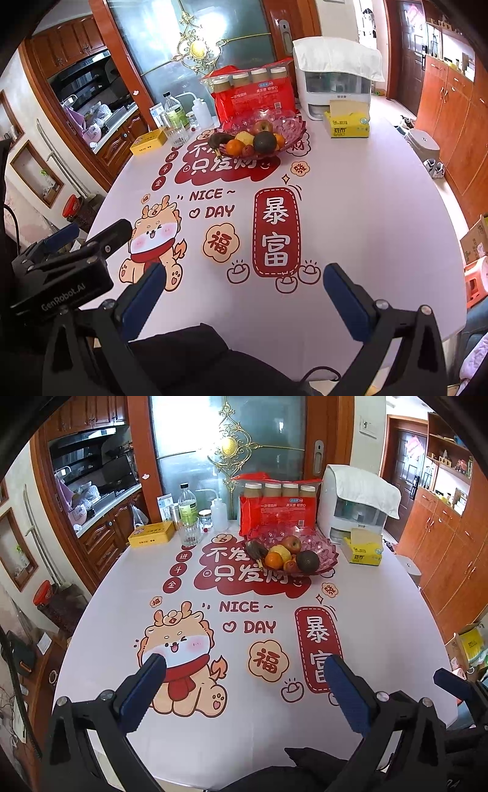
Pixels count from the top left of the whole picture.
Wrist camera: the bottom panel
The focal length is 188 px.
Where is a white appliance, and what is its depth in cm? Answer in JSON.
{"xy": [350, 518], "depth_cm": 53.0}
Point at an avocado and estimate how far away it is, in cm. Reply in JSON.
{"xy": [307, 561], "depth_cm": 40.5}
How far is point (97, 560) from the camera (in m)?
1.164
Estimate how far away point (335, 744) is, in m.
0.234
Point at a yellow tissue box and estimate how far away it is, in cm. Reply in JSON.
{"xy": [364, 548], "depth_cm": 51.8}
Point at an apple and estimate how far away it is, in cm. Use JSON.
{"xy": [291, 545], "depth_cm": 52.4}
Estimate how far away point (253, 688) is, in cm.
32.0
